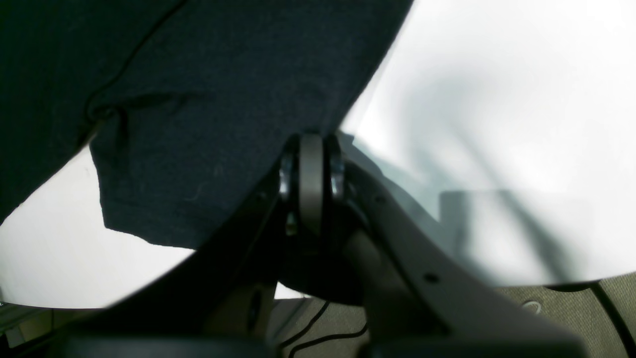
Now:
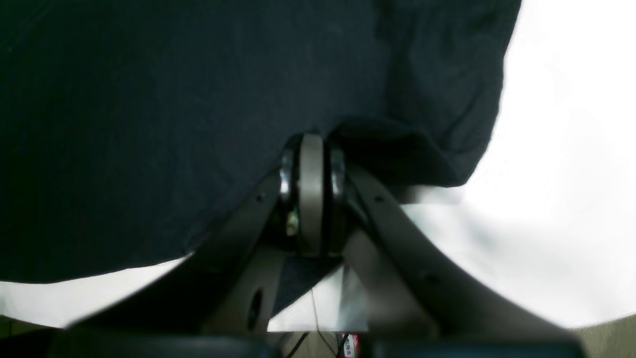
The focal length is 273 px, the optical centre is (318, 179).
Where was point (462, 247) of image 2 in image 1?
[521, 146]
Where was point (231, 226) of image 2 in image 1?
on the gripper
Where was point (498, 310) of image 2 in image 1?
on the gripper
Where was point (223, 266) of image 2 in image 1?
on the gripper
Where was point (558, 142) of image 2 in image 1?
out of view
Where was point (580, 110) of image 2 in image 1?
out of view
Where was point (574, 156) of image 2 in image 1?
out of view
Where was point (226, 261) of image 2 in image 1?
on the gripper
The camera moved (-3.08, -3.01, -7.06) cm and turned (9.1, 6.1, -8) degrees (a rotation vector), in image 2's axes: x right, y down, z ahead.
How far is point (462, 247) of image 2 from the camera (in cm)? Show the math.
Match in image 1: (521, 146)
Lens distortion: small
Without the rotation = (521, 146) rotated by (-9.1, -6.1, 8) degrees = (479, 215)
Disparity in y = 215 - 247 = -32 px
Pixels from centre = 215 - 179 = 36 px
Depth = (focal length * move down - pixels from centre * move ahead) / disparity = (273 * (-3.01) - 36 * (-7.06)) / (-32) = (-821.73 - (-254.16)) / (-32) = -567.57 / (-32) = 17.7 cm
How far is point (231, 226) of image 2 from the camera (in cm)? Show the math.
Match in image 1: it moves with the camera, so can't triangulate
Estimated depth ≈ 7.3 cm
